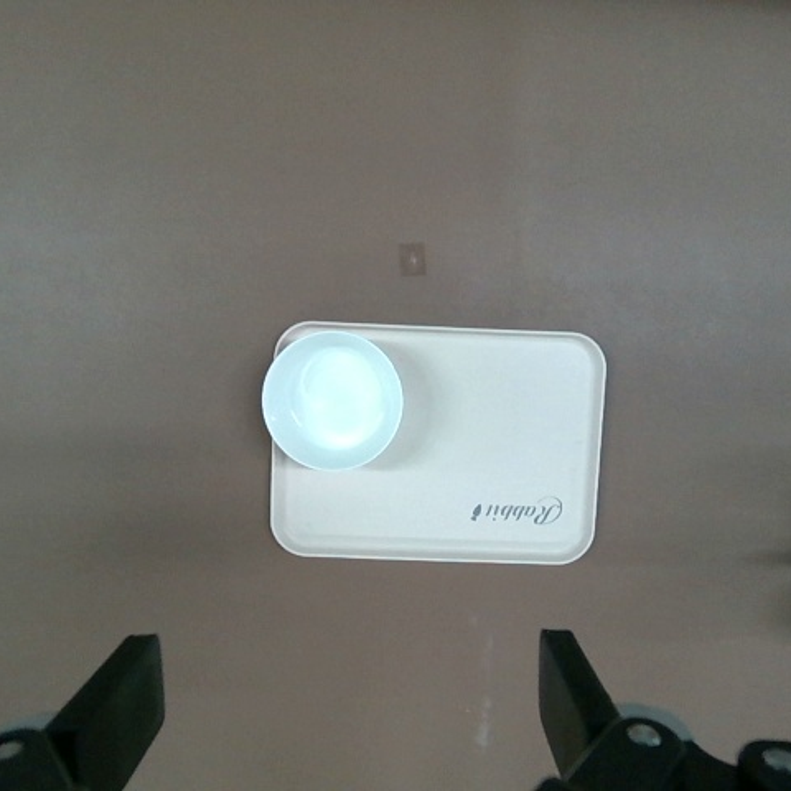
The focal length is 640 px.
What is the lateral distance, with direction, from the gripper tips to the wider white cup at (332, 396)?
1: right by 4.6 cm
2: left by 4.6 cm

2

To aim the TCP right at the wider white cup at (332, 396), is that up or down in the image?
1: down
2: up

2

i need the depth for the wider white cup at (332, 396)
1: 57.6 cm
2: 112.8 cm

1

